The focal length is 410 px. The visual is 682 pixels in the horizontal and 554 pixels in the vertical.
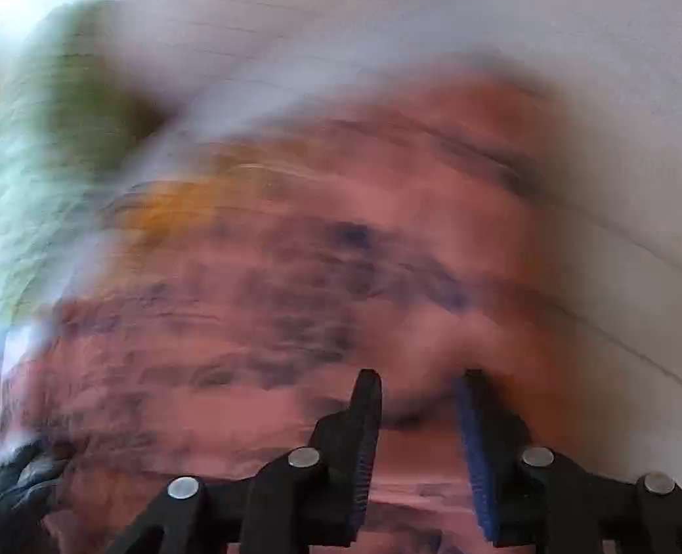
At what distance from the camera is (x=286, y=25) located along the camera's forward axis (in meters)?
0.37

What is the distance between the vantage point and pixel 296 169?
220mm

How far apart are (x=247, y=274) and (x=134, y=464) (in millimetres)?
142

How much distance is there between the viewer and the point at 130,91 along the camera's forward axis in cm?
46.8

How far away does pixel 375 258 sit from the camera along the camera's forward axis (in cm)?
16.6

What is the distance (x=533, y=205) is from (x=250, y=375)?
14.6 centimetres

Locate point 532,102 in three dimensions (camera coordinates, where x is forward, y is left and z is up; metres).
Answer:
(0.162, -0.088, 0.084)

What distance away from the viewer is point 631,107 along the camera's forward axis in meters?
0.13

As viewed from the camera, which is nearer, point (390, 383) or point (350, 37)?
point (390, 383)

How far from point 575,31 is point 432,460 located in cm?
22.5

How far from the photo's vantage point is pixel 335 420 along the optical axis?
0.10 meters

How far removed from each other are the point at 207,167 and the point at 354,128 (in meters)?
0.14

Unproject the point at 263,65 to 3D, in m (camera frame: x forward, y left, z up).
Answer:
(0.382, 0.090, 0.220)

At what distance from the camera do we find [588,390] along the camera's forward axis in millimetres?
104

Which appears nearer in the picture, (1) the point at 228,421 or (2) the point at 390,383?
(2) the point at 390,383

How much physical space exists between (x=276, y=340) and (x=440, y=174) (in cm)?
10.4

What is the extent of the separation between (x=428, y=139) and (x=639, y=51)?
122 mm

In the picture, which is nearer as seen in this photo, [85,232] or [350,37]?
[350,37]

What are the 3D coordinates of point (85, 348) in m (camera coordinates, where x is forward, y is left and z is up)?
(0.292, 0.222, -0.060)

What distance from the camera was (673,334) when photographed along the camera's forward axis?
3.67 inches

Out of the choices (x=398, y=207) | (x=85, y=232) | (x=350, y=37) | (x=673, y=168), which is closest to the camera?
(x=673, y=168)

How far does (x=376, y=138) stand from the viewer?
0.627 ft

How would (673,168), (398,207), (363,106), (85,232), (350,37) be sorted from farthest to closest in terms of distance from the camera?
(85,232) > (350,37) > (363,106) > (398,207) > (673,168)
